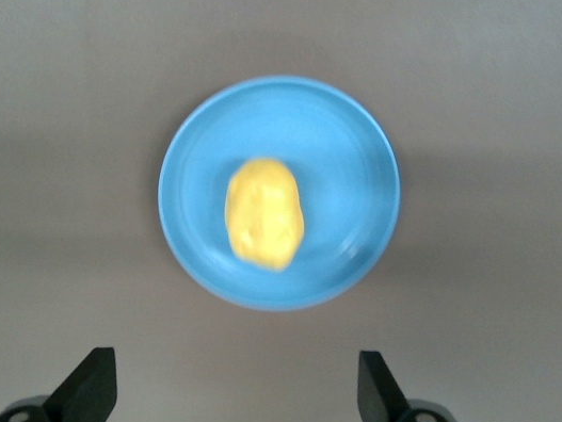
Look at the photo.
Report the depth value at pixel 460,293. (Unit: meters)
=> 0.402 m.
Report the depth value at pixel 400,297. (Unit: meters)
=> 0.397 m.
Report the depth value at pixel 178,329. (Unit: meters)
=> 0.390 m.
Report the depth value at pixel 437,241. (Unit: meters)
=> 0.382 m.
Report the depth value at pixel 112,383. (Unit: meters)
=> 0.145 m.
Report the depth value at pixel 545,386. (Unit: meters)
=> 0.447 m.
